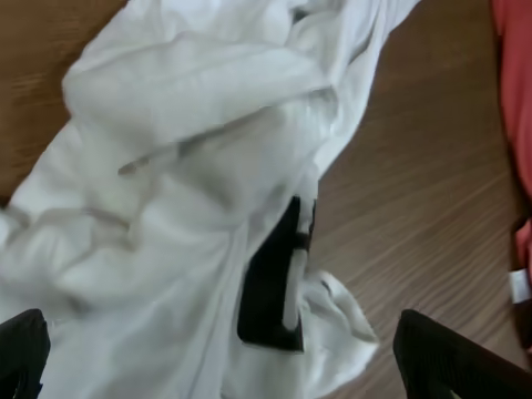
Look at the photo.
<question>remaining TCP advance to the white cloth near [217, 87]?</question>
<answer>7.2 centimetres from the fingertips.</answer>
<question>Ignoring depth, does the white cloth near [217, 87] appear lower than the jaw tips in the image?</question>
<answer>No.</answer>
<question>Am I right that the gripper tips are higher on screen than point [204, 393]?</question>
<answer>Yes.</answer>
